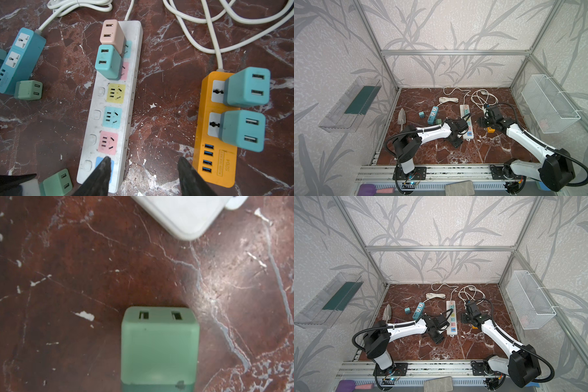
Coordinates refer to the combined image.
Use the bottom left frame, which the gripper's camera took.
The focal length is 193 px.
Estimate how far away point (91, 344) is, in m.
0.124
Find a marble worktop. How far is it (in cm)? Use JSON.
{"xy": [5, 274], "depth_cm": 10.8}
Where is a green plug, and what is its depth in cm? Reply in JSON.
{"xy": [159, 354], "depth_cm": 9.8}
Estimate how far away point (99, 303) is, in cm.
11.6
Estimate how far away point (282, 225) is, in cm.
10.7
